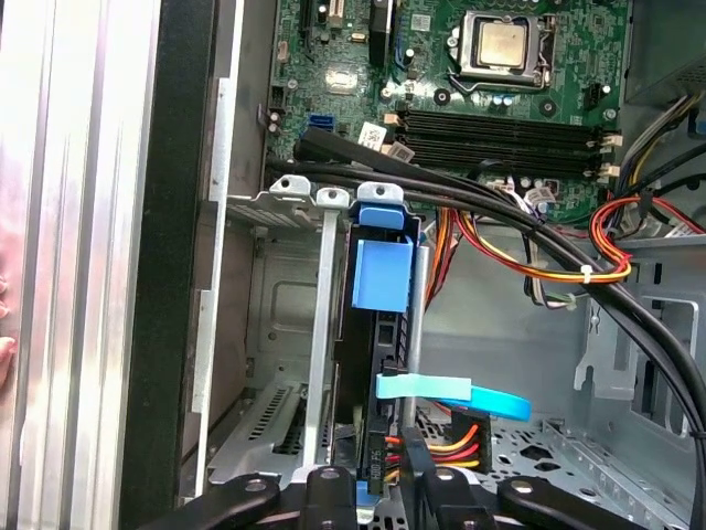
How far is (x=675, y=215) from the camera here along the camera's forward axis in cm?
25.8

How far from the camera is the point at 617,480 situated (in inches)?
8.99

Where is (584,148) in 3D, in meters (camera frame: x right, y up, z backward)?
(0.158, 0.084, -0.297)

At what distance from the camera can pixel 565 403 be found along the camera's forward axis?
0.322 m

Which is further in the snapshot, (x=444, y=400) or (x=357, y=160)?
(x=357, y=160)

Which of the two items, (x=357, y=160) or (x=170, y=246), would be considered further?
(x=357, y=160)

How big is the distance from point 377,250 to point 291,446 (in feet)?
0.375

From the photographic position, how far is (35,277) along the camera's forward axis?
32.3 cm

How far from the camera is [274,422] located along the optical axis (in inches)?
9.28

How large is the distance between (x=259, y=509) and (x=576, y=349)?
294 mm

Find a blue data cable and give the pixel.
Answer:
[453, 395]

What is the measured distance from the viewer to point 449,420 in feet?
0.974

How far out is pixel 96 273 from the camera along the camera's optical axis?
32.4cm

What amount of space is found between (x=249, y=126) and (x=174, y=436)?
7.31 inches

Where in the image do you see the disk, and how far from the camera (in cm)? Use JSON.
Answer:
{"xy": [380, 364], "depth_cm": 17.0}

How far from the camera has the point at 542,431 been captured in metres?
0.313

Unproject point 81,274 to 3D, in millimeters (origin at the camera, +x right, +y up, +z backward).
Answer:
(-204, -3, -324)

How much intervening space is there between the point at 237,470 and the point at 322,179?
15.1 cm

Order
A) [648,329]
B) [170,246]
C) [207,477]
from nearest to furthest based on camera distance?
[170,246] < [207,477] < [648,329]
